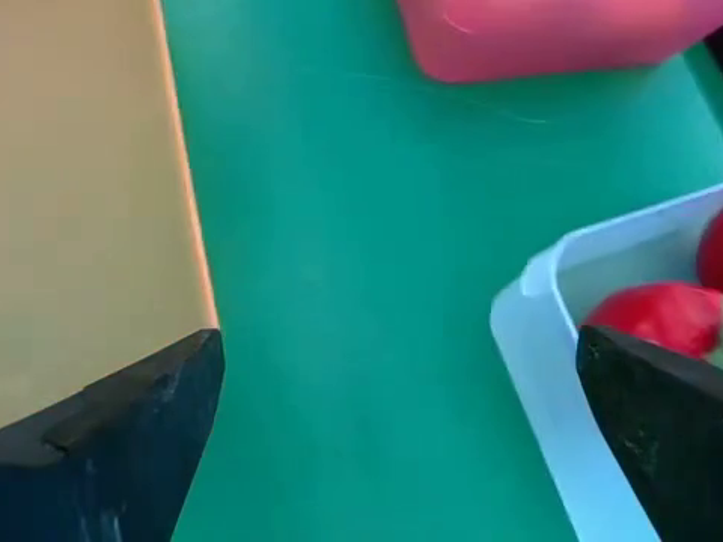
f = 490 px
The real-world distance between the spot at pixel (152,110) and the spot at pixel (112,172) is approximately 0.04 m.
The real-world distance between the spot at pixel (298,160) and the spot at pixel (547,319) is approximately 0.14 m.
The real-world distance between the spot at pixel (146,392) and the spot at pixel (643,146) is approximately 0.30 m.
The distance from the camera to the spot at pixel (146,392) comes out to 0.07 m.
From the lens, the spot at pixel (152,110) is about 0.23 m away.
